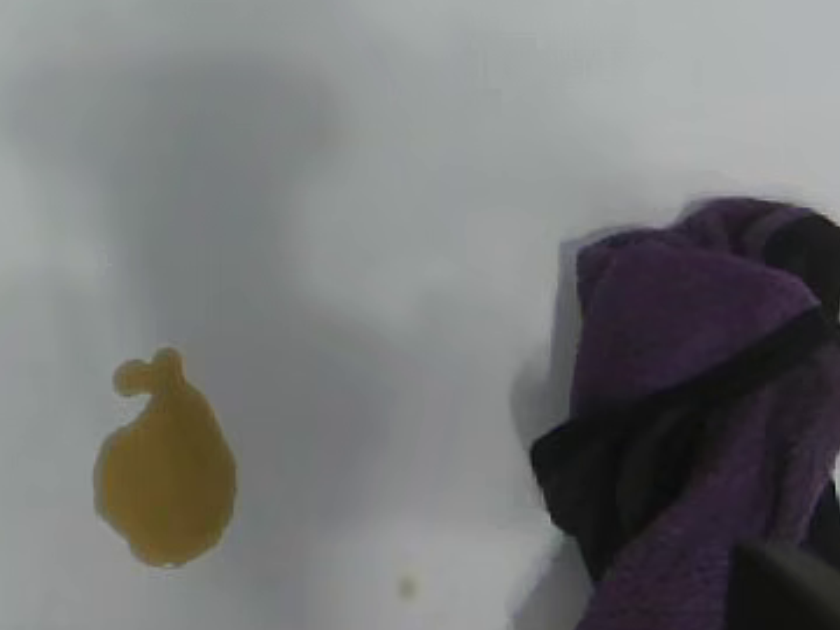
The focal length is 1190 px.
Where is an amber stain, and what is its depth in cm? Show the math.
Position in the image: (166, 474)
Edges: (114, 372), (198, 557)
Size in pixels = sqrt((198 - 114)^2 + (557 - 372)^2) = 203 px
Physical size: about 5.6 cm
Depth = focal length * physical size / size in pixels = 1190 * 5.6 / 203 = 32.8 cm
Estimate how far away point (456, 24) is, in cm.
31.0
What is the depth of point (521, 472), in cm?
29.3
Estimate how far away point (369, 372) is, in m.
0.31
